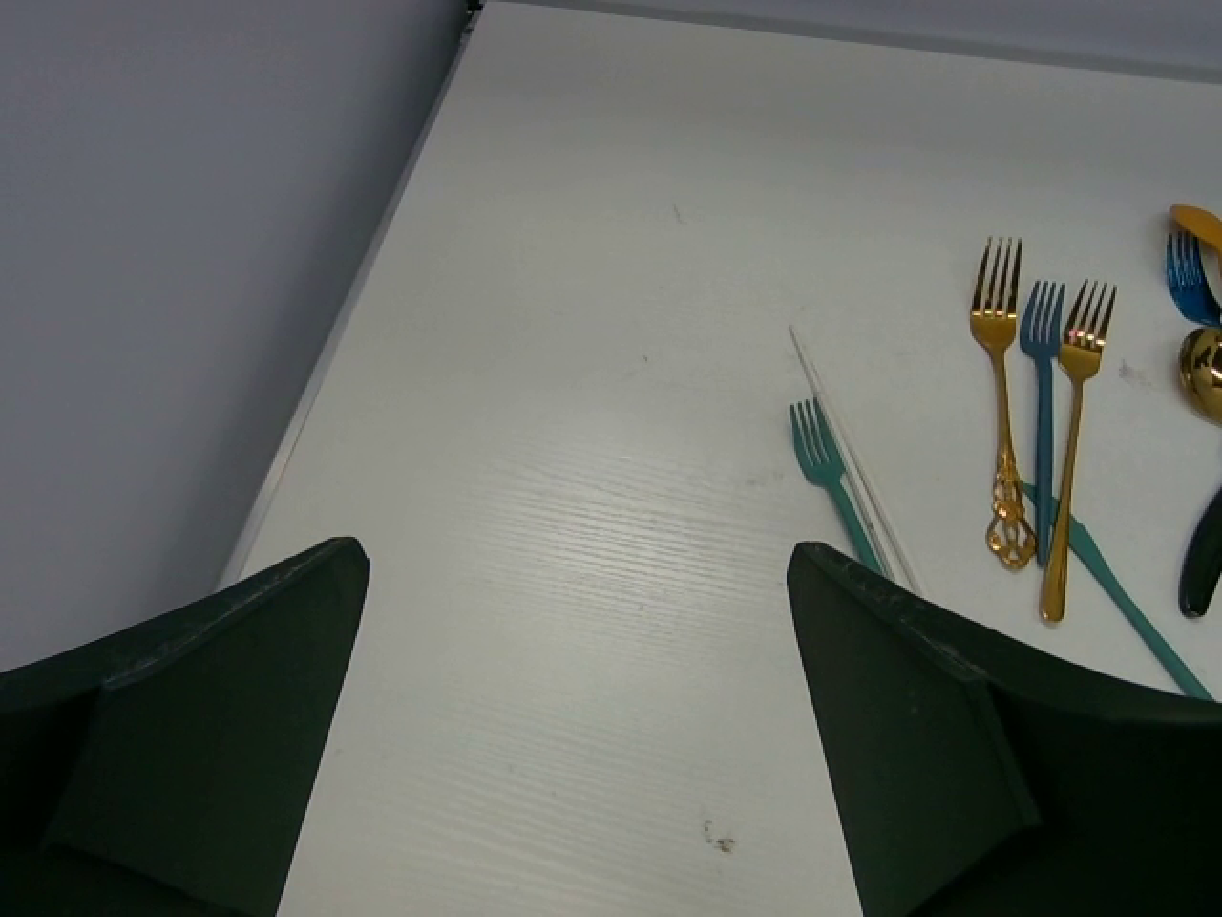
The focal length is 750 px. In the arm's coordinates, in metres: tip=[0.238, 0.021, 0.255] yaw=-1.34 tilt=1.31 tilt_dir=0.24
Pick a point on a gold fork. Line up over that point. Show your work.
Gold fork: at (1089, 323)
Where the gripper would land: (616, 710)
Gap right in the image ≈ 0.287 m
Gap up in the image ≈ 0.219 m
Image right, in the arm's axes = (cos(yaw), sin(yaw)) = (cos(-1.34), sin(-1.34)) = (0.229, -0.973)
Image up, in the arm's axes = (-sin(yaw), cos(yaw)) = (0.973, 0.229)
Move = gap right × image right + gap up × image up = 0.287 × (0.229, -0.973) + 0.219 × (0.973, 0.229) = (0.279, -0.229) m
Target = tip + move = (0.238, 0.021) + (0.279, -0.229) = (0.517, -0.208) m
Length of the move = √(0.279² + (-0.229)²) = 0.361 m
Lined up before the move (within 0.02 m)? 0.361 ≥ 0.02, so no
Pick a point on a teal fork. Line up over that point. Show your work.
Teal fork: at (816, 449)
Where the gripper would land: (616, 710)
Gap right in the image ≈ 0.114 m
Gap up in the image ≈ 0.142 m
Image right, in the arm's axes = (cos(yaw), sin(yaw)) = (cos(-1.34), sin(-1.34)) = (0.229, -0.973)
Image up, in the arm's axes = (-sin(yaw), cos(yaw)) = (0.973, 0.229)
Move = gap right × image right + gap up × image up = 0.114 × (0.229, -0.973) + 0.142 × (0.973, 0.229) = (0.164, -0.078) m
Target = tip + move = (0.238, 0.021) + (0.164, -0.078) = (0.402, -0.057) m
Length of the move = √(0.164² + (-0.078)²) = 0.182 m
Lined up before the move (within 0.02 m)? 0.182 ≥ 0.02, so no
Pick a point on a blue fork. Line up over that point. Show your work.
Blue fork: at (1041, 316)
Where the gripper would land: (616, 710)
Gap right in the image ≈ 0.261 m
Gap up in the image ≈ 0.226 m
Image right, in the arm's axes = (cos(yaw), sin(yaw)) = (cos(-1.34), sin(-1.34)) = (0.229, -0.973)
Image up, in the arm's axes = (-sin(yaw), cos(yaw)) = (0.973, 0.229)
Move = gap right × image right + gap up × image up = 0.261 × (0.229, -0.973) + 0.226 × (0.973, 0.229) = (0.280, -0.202) m
Target = tip + move = (0.238, 0.021) + (0.280, -0.202) = (0.518, -0.181) m
Length of the move = √(0.280² + (-0.202)²) = 0.345 m
Lined up before the move (within 0.02 m)? 0.345 ≥ 0.02, so no
